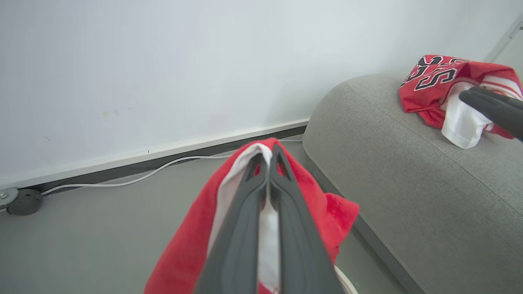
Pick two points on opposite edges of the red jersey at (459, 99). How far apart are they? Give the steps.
True span ≈ 12.4 cm
Edges: (453, 143), (466, 59)
Apparent span = √((466 − 453)² + (143 − 59)²) = 85 px
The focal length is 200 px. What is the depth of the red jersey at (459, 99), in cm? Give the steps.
Distance from the camera = focal length × true span / apparent span = 200 × 12.4 / 85 = 29.2 cm
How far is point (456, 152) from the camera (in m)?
0.293
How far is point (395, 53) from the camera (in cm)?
69.8
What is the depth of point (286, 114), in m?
0.655
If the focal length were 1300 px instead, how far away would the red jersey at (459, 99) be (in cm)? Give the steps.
Distance from the camera = focal length × true span / apparent span = 1300 × 12.4 / 85 = 189.6 cm
